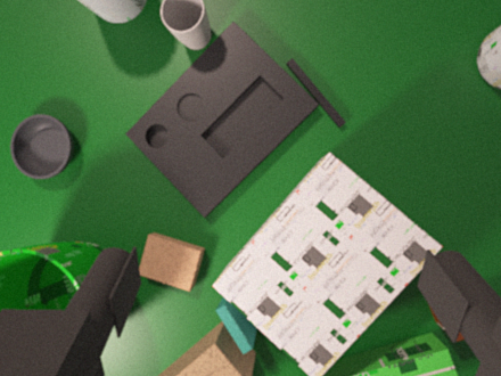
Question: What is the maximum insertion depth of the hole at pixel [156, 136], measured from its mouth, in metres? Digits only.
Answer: 0.012

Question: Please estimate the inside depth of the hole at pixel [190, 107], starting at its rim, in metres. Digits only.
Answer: 0.003

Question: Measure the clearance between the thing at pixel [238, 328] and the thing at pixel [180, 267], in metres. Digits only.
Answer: 0.041

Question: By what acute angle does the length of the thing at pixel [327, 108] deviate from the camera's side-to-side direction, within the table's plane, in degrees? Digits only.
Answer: 52

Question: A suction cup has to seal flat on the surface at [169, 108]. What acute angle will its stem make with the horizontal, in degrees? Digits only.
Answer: 90

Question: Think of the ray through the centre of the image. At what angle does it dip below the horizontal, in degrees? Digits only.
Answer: 84

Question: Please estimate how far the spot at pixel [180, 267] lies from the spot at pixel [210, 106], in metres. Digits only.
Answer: 0.198

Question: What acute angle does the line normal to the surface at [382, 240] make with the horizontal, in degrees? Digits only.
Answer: 90

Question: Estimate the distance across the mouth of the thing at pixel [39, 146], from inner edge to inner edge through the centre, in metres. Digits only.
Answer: 0.076

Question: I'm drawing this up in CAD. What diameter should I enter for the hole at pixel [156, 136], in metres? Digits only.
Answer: 0.030

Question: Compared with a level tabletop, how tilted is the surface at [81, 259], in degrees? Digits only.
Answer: 86

